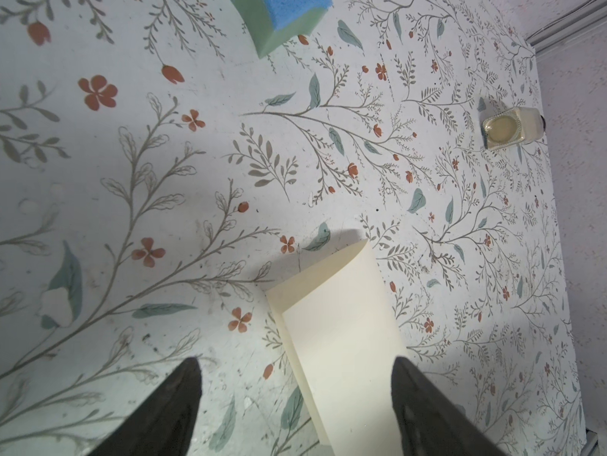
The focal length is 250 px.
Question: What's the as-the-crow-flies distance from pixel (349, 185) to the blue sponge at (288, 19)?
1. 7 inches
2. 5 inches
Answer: 2

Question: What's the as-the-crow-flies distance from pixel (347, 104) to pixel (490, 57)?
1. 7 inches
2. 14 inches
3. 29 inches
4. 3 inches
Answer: 2

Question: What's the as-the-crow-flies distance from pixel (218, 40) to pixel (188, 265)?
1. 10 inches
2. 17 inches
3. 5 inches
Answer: 3

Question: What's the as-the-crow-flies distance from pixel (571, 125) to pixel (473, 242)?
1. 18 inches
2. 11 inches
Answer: 1

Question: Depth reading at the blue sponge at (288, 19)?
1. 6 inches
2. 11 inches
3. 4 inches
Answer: 1

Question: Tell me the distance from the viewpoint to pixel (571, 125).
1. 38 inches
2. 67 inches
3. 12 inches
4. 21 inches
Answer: 4

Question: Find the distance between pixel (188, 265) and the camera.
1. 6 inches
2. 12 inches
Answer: 1

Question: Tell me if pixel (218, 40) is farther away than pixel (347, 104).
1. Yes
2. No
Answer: 2

